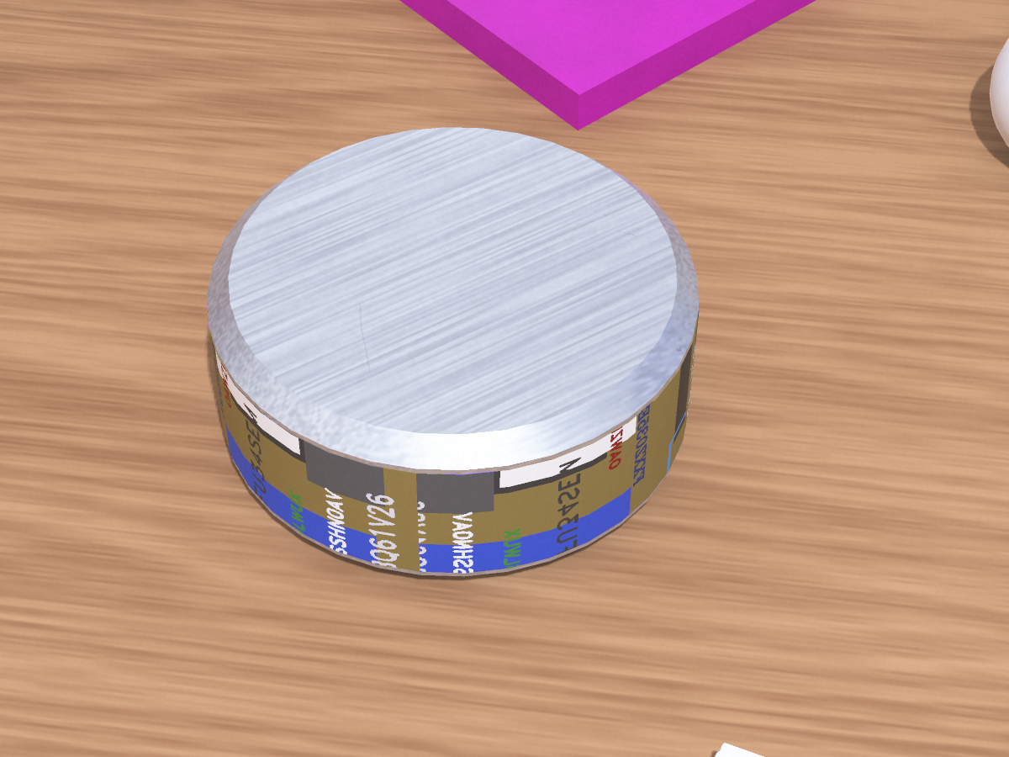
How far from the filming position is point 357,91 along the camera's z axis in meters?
0.439

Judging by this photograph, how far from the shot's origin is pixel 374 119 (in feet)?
1.419

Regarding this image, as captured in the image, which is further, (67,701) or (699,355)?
(699,355)

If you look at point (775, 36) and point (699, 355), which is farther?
point (775, 36)

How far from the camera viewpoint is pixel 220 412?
1.182 ft

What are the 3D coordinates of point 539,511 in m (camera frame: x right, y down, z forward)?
(0.006, 0.022, 0.334)

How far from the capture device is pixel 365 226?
35.6cm

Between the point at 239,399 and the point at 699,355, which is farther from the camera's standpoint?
the point at 699,355

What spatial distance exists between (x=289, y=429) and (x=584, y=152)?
0.403 ft

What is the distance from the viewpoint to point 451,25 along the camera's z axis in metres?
0.450

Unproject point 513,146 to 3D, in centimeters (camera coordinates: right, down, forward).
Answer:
(0.2, -4.2, 37.2)

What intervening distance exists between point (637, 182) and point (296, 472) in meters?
0.118

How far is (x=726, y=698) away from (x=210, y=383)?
11.5 cm

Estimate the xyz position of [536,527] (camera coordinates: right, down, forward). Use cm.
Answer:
(0.5, 2.5, 33.6)

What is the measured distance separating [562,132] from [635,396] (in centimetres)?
11.3

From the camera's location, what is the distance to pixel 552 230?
356 mm

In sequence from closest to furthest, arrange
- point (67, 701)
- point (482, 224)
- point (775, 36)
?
1. point (67, 701)
2. point (482, 224)
3. point (775, 36)

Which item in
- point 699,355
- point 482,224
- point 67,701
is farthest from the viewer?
point 699,355

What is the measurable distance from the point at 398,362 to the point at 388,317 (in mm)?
11

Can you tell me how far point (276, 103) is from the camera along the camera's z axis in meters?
0.436

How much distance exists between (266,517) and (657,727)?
79 millimetres

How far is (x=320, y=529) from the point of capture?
1.123ft

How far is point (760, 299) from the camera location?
0.394 metres
